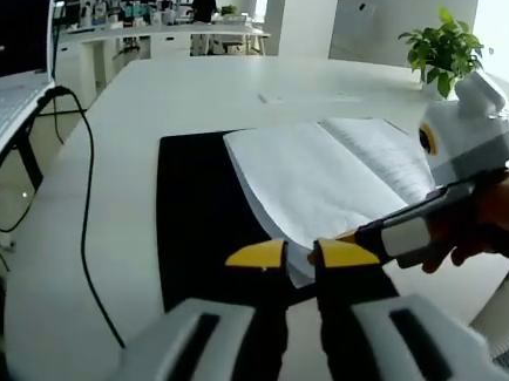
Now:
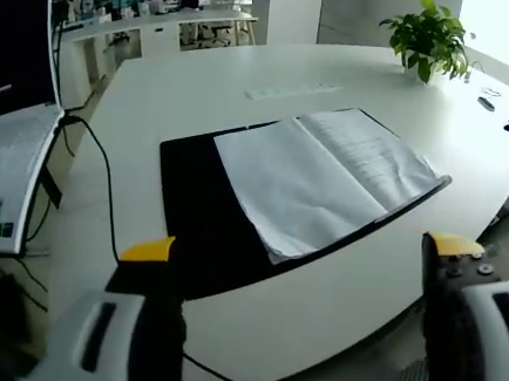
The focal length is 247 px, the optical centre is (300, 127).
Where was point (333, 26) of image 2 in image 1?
[345, 47]
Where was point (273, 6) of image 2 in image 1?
[286, 23]
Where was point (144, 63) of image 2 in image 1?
[152, 63]
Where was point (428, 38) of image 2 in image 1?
[447, 52]
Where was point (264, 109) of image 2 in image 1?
[279, 113]
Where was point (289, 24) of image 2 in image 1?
[300, 42]
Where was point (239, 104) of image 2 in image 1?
[253, 106]
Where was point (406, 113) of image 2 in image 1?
hidden
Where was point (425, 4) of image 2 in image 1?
[443, 18]
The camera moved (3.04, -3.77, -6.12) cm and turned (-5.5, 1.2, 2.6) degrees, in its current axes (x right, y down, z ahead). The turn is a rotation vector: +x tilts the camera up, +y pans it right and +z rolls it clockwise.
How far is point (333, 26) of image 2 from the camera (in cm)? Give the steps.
Match in image 1: (345, 47)
Lens distortion: too large to triangulate
Estimated depth ≈ 364.6 cm
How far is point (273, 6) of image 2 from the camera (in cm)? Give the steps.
Match in image 1: (286, 23)
Lens distortion: too large to triangulate
Estimated depth ≈ 268.9 cm
